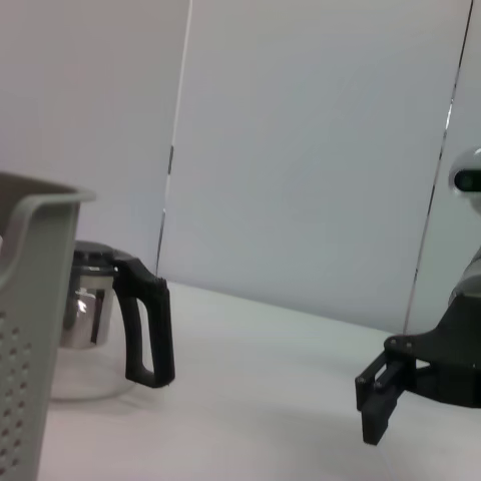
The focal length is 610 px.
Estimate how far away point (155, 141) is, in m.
0.88
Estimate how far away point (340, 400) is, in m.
0.60
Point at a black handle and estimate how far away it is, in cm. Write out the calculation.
Position in the image: (134, 283)
Edge pixels: (137, 258), (154, 387)
Apparent size = sqrt((154 - 137)^2 + (387 - 258)^2) = 130 px
True size ≈ 11.0 cm
Distance = focal length * true size / apparent size = 610 * 11.0 / 130 = 51.6 cm
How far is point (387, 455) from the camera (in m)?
0.51
